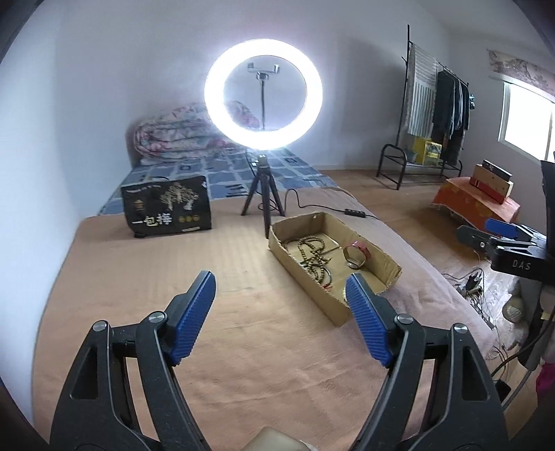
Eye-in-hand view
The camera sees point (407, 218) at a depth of 1349 mm.
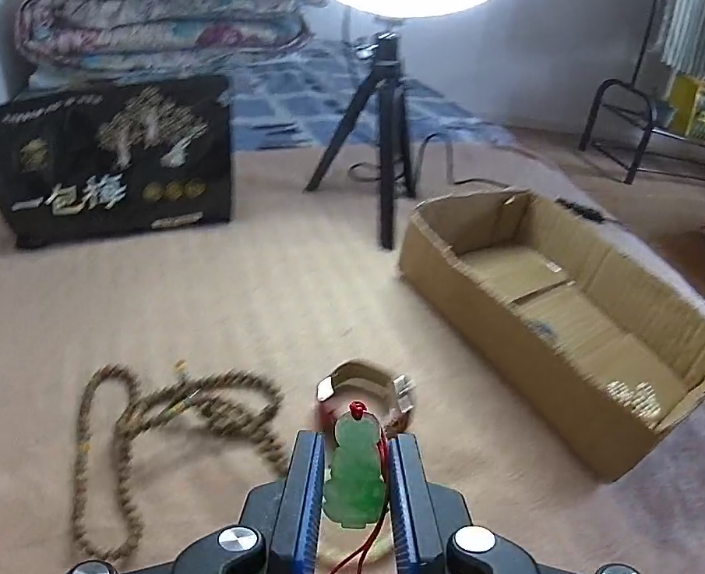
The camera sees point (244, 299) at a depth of 373 mm.
